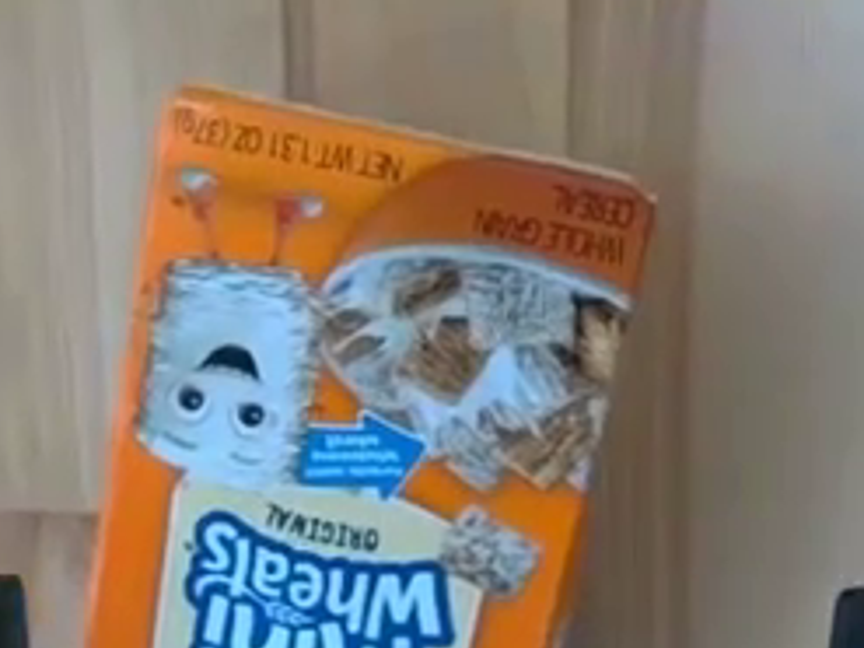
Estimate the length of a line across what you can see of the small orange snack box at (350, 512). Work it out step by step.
True size ≈ 7.3 cm
Edge pixels: (115, 463), (570, 559)
Size in the image = √((570 − 115)² + (559 − 463)²) = 465 px
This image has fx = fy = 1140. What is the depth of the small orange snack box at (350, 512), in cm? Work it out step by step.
Depth = focal length × true size / size in the image = 1140 × 7.3 / 465 = 17.9 cm
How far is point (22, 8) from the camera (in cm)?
20.8
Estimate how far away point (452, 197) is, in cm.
16.0
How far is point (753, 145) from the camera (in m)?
0.187
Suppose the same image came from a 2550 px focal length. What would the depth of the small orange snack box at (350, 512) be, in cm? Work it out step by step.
Depth = focal length × true size / size in the image = 2550 × 7.3 / 465 = 40.0 cm
